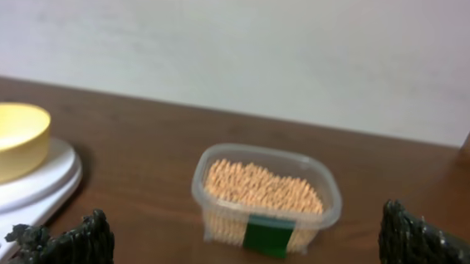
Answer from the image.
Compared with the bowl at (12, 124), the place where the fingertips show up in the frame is lower.
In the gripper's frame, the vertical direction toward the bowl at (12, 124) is down.
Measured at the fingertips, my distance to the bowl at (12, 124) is 368 millimeters.
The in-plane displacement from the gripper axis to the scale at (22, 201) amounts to 222 millimeters left and 97 millimeters down.
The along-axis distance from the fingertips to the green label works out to 140 millimeters.
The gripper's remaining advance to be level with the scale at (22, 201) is 147 millimeters.
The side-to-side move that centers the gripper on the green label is 28 millimeters right.
